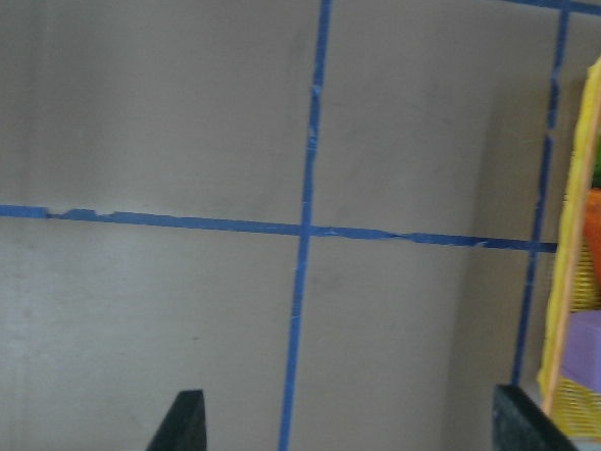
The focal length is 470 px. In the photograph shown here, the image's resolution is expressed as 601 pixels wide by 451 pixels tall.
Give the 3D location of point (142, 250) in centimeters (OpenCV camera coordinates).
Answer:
(-14.3, 2.3, 43.1)

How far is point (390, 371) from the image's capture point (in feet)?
1.539

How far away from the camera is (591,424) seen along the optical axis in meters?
0.452

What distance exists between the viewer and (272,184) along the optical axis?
17.23 inches

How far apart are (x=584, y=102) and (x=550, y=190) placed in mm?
88

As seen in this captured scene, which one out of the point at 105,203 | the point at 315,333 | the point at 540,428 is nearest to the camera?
the point at 540,428

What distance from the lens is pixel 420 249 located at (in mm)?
459

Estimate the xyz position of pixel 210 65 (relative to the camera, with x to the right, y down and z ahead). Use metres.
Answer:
(-0.080, -0.142, 0.421)

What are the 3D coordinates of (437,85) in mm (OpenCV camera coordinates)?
(130, -133, 444)

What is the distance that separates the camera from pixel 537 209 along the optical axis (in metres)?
0.468

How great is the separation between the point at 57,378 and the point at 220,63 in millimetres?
321

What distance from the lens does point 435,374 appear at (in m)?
0.475

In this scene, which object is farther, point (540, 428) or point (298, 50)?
point (298, 50)

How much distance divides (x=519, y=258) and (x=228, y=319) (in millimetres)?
296

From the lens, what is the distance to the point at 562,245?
444 mm

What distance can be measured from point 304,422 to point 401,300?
0.154 metres

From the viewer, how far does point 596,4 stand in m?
0.452

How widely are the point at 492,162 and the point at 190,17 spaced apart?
0.312m

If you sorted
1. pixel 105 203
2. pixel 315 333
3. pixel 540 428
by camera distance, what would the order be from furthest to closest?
1. pixel 315 333
2. pixel 105 203
3. pixel 540 428

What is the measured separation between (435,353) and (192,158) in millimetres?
304

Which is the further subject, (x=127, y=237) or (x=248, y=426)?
(x=248, y=426)

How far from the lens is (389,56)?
0.436m

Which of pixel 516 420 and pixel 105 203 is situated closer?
pixel 516 420
